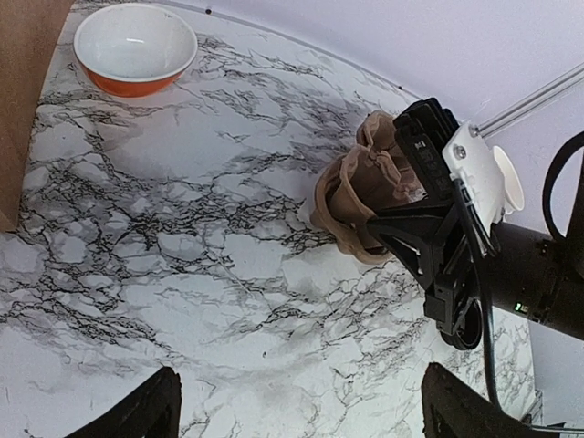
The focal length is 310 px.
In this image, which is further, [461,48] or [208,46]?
[461,48]

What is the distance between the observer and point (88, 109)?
229 millimetres

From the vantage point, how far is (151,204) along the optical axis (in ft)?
0.782

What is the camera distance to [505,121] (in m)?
0.681

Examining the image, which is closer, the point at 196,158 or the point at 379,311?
the point at 196,158

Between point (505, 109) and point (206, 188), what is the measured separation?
0.803 metres

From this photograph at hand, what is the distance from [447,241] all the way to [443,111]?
79 mm

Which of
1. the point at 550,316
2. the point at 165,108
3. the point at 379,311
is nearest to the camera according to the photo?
the point at 550,316

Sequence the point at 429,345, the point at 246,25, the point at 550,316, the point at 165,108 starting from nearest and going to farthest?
the point at 550,316 < the point at 165,108 < the point at 429,345 < the point at 246,25

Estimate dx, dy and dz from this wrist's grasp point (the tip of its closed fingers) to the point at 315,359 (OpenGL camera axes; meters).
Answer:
(0.016, -0.071, -0.175)

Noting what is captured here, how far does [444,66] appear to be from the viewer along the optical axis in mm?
529

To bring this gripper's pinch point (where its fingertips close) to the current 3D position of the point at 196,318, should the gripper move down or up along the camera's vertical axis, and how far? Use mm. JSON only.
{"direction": "down", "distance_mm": 21}

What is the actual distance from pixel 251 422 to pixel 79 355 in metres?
0.146

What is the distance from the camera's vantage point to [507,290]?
154mm

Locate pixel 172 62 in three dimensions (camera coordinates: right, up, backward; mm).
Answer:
(-121, 158, -254)

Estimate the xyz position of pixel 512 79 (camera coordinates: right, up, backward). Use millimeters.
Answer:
(511, 345, -553)

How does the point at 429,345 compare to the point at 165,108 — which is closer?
the point at 165,108

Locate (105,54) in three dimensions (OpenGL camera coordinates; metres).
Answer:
(-0.188, 0.167, -0.229)

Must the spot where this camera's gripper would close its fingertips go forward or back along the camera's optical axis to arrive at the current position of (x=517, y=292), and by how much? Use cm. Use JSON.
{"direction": "forward", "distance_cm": 5.6}

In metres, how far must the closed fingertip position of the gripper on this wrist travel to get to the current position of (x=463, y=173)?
0.123

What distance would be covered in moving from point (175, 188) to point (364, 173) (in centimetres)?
18.3

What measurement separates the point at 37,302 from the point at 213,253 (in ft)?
0.500

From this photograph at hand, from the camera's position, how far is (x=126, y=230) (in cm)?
22.1

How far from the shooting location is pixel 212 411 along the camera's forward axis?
0.206m

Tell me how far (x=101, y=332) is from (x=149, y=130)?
0.183 metres

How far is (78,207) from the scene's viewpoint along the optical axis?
20.4 centimetres

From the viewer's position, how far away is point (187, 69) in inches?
11.88
